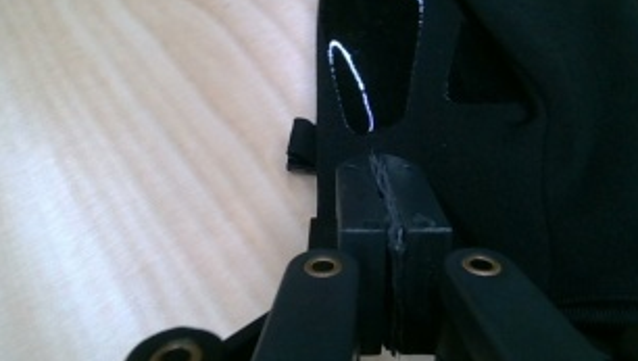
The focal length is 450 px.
What's the depth of the spot at pixel x=378, y=222 in this frame? Round it.
3 inches
what is distance of the spot at pixel x=238, y=274 to the camera
Round it.
4 inches
Check which of the spot at pixel x=140, y=82 and the spot at pixel x=136, y=334 is farther from the camera.
The spot at pixel x=140, y=82
